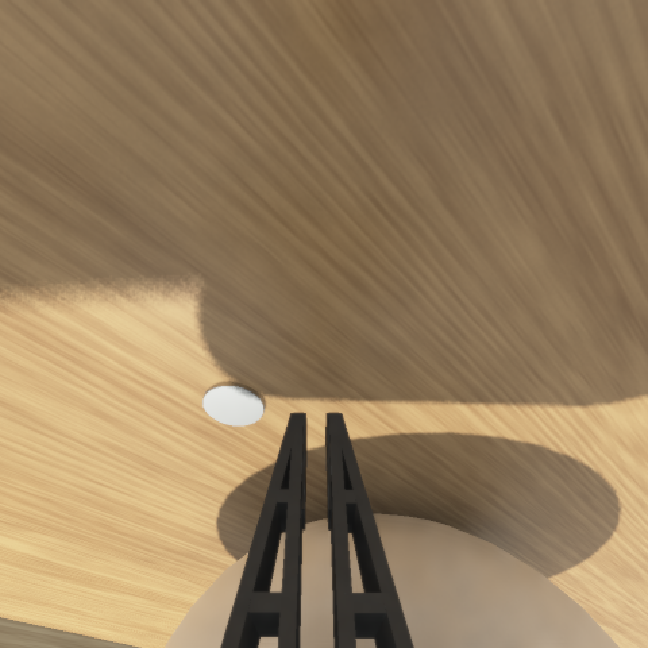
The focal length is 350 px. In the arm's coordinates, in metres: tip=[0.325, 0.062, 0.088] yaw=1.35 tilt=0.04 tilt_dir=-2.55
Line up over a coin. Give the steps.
Coin: pixel (234, 404)
Going straight down, the gripper lands at: (317, 390)
Offset right in the image ~ -0.028 m
Offset up in the image ~ -0.006 m
Image right, in the arm's axes = (cos(yaw), sin(yaw)) = (cos(1.35), sin(1.35)) = (0.219, 0.976)
Image up, in the arm's axes = (-sin(yaw), cos(yaw)) = (-0.976, 0.219)
Move = offset right * image right + offset up * image up = -0.028 * (0.219, 0.976) + (-0.006) * (-0.976, 0.219) = (0.000, -0.029) m
Goal = tip + move = (0.325, 0.062) + (0.000, -0.029) = (0.325, 0.033) m
Length of the move = sqrt(0.000**2 + (-0.029)**2) = 0.029 m
Lined up already (within 0.02 m)? 0.029 >= 0.02, so no
